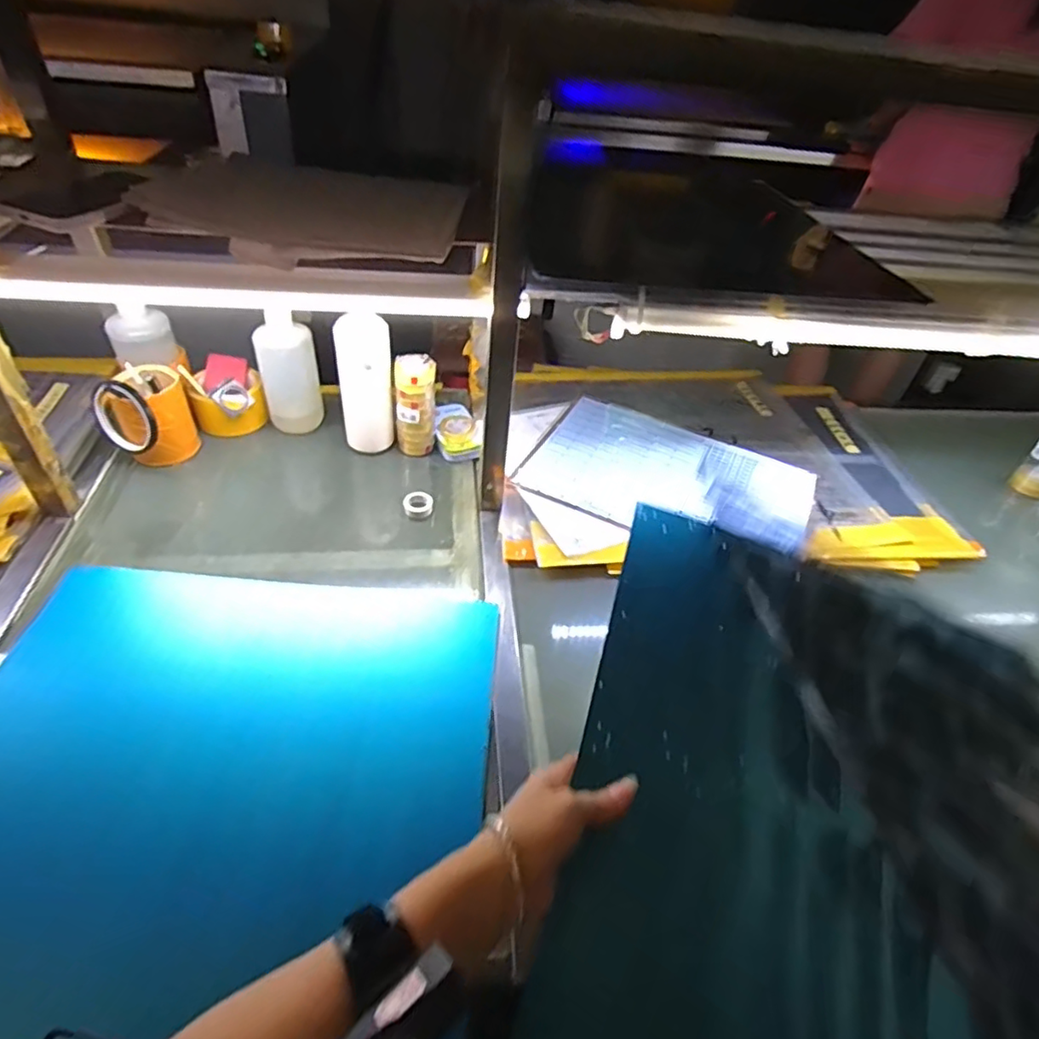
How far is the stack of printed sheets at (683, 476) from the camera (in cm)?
88.3
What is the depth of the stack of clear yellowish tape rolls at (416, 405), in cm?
84.8
